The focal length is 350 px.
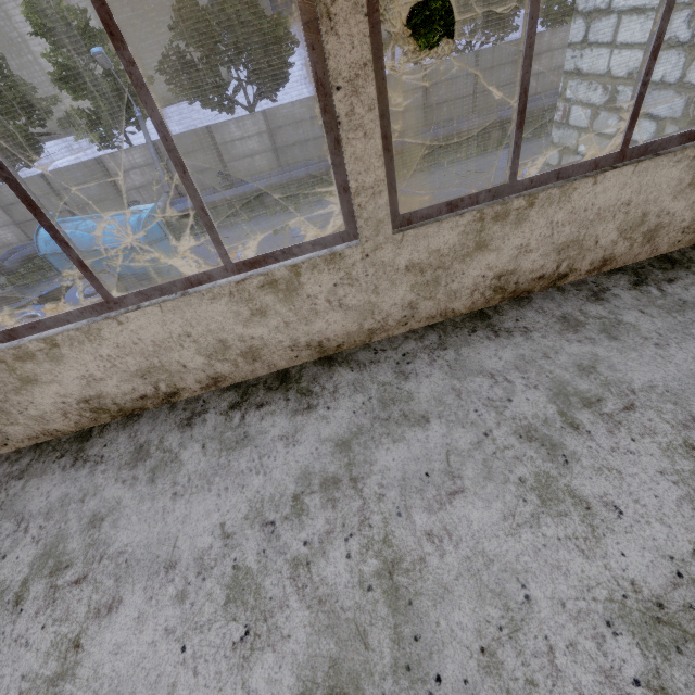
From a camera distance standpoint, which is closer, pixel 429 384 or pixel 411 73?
pixel 429 384

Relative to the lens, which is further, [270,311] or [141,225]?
[141,225]

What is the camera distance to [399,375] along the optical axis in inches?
92.7

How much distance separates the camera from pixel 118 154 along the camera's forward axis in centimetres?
1781

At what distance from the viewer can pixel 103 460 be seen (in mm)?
2328

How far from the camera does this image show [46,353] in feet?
6.93

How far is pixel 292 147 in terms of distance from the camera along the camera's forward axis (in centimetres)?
1930

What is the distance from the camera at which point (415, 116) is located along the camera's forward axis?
1962cm

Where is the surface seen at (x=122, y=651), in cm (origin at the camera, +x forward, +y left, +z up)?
(154, 100, -135)

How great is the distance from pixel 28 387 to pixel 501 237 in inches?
127

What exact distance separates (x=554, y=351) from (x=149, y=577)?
264 cm

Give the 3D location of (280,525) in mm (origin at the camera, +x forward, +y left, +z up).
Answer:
(1799, 346, -919)

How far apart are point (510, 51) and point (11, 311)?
24636 mm

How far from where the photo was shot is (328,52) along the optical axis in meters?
1.48

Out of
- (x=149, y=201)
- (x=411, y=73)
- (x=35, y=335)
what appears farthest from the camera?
(x=149, y=201)

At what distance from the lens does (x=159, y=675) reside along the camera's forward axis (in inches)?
57.2

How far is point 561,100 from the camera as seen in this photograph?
4273mm

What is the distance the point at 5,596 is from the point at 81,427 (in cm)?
105

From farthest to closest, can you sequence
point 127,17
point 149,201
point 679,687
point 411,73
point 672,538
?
point 127,17 → point 149,201 → point 411,73 → point 672,538 → point 679,687

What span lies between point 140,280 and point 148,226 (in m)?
3.37

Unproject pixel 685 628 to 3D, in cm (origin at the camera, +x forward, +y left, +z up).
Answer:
(125, -122, -101)

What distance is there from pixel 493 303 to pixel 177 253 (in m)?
14.2

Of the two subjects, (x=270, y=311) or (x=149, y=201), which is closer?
(x=270, y=311)
